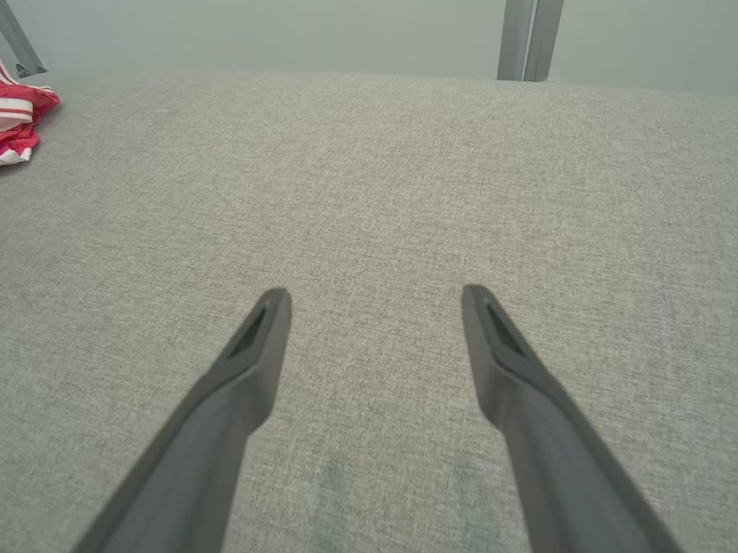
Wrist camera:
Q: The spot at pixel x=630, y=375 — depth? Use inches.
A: Maybe 6.8in.
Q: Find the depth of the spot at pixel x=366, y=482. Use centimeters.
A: Maybe 15.7cm.
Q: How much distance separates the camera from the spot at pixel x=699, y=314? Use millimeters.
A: The camera is 188mm from the spot at pixel x=699, y=314.
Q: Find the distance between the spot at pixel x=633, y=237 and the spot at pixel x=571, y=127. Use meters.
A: Just about 0.116m.
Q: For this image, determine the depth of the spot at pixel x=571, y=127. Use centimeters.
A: About 29.9cm.
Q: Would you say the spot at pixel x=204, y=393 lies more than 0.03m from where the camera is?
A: yes
